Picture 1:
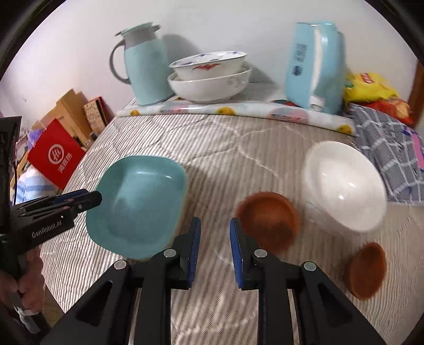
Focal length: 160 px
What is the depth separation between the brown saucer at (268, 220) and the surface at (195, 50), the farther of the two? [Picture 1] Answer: Approximately 0.179 metres
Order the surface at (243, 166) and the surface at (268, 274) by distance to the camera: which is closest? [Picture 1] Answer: The surface at (268, 274)
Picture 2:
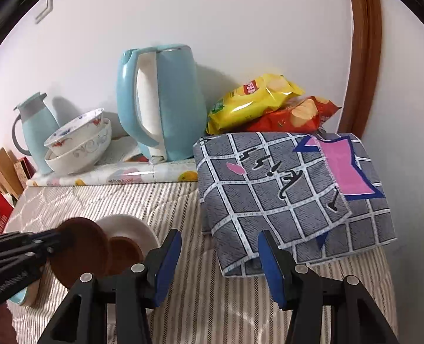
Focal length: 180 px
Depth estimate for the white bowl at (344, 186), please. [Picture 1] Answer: Approximately 0.172 metres
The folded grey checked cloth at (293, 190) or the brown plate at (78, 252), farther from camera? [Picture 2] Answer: The folded grey checked cloth
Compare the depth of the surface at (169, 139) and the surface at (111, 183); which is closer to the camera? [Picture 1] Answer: The surface at (111, 183)
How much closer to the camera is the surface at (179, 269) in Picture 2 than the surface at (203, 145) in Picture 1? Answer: 0.089 metres
